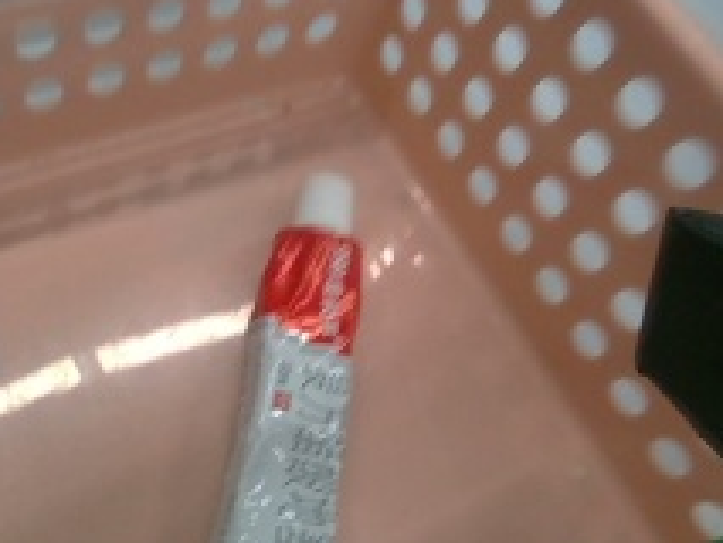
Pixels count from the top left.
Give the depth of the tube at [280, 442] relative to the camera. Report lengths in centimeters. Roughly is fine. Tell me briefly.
It's about 15 cm away.
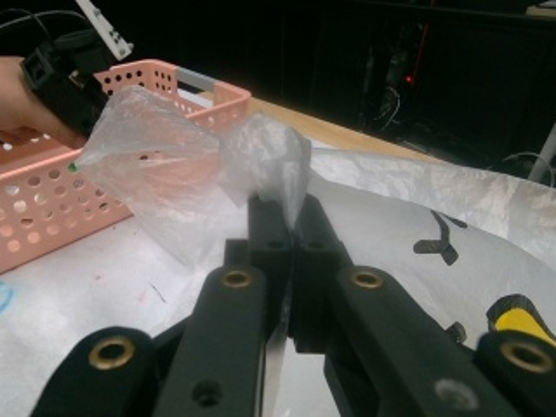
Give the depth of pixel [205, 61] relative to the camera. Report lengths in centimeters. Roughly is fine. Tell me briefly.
It's about 149 cm away.
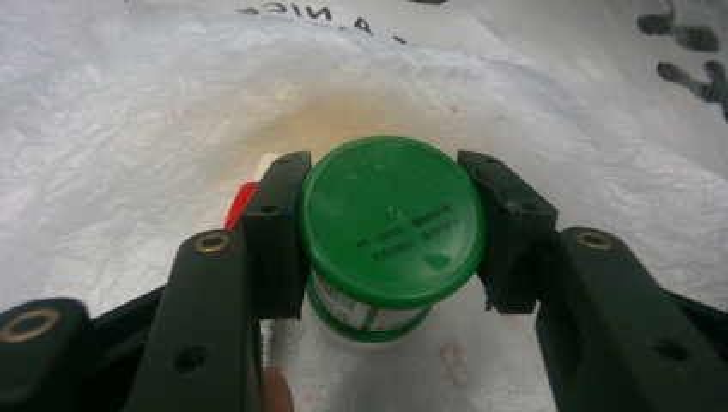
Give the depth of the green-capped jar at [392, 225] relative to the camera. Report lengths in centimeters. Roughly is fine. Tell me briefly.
It's about 8 cm away.
